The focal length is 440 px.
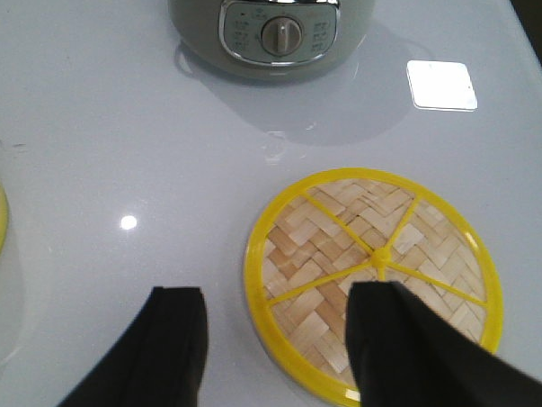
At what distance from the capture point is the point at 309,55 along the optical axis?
1.540 feet

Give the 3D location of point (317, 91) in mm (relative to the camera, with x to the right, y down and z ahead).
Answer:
(56, -134, 528)

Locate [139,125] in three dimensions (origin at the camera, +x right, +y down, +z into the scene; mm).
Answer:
(-143, -85, 481)

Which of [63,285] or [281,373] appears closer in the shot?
[281,373]

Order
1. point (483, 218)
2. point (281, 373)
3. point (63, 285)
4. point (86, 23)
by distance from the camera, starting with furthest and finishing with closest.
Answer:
1. point (86, 23)
2. point (483, 218)
3. point (63, 285)
4. point (281, 373)

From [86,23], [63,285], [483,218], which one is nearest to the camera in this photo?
[63,285]

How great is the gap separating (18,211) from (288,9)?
31.8cm

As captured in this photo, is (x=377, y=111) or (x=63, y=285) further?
(x=377, y=111)

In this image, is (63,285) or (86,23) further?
(86,23)

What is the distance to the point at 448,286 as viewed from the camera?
0.372 m

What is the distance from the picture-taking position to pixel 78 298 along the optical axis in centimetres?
37.6

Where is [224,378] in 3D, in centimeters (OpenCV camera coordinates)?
(-3.7, 13.7, 35.0)

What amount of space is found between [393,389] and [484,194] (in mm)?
436

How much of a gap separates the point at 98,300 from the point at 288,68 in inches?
11.82

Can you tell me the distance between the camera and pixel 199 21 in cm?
46.4

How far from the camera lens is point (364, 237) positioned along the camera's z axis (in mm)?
383

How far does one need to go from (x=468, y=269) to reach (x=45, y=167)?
0.412 metres

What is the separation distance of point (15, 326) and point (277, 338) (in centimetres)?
21.1

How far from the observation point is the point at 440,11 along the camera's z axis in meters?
0.630

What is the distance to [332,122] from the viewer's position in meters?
0.503

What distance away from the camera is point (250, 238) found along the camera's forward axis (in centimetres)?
39.8

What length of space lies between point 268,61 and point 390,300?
1.319 feet

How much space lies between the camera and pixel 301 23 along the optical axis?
434 millimetres
